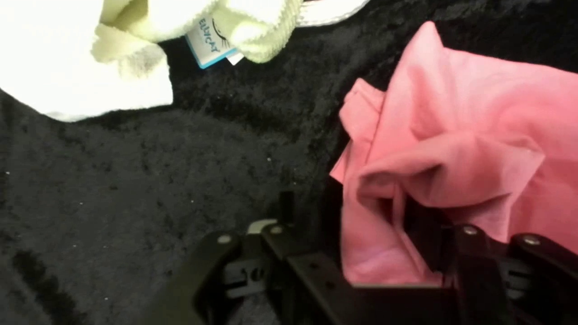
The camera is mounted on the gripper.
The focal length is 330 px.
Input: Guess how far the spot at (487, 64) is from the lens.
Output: 6.9 in.
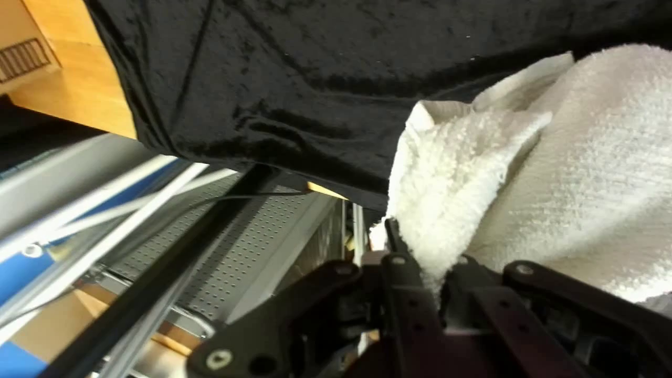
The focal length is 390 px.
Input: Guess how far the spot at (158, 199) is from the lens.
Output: 45.4 in.
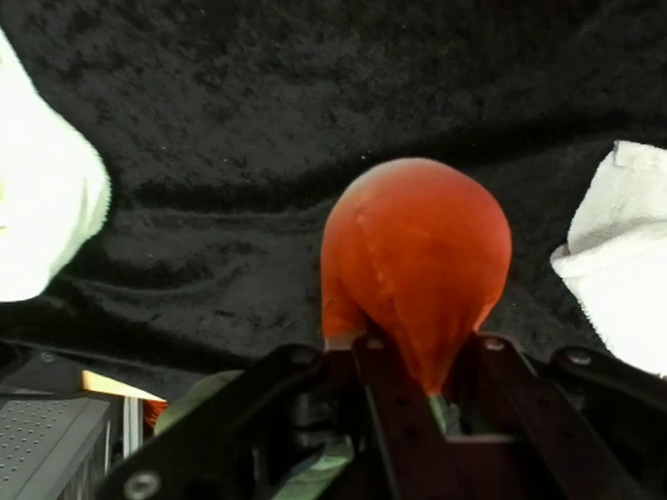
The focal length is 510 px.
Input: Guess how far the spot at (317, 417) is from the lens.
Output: 4.7 in.
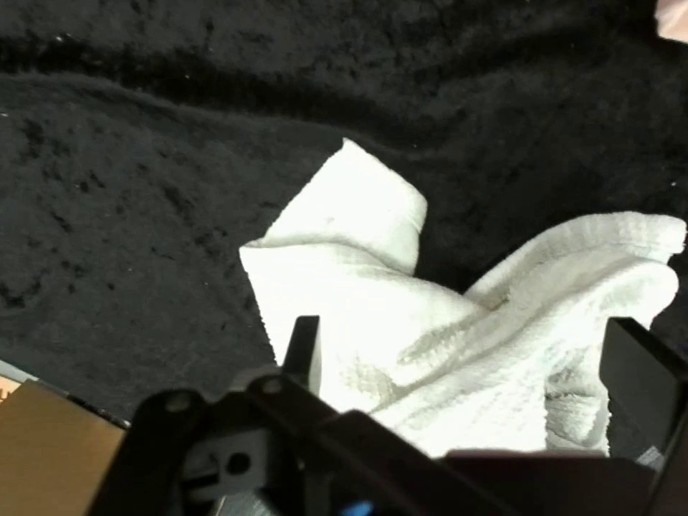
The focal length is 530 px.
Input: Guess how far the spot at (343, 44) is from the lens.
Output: 9.4 in.
